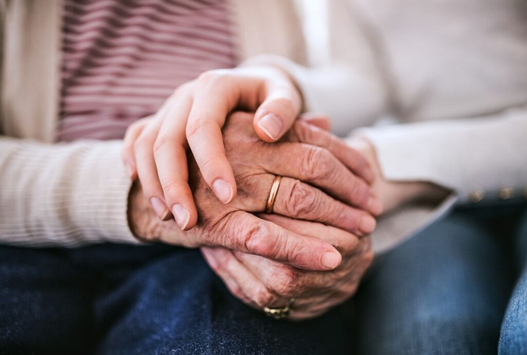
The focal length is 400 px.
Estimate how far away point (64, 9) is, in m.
0.306
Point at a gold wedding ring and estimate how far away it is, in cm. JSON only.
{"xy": [273, 194], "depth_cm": 21.3}
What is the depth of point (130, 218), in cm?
24.1
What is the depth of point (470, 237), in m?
0.304
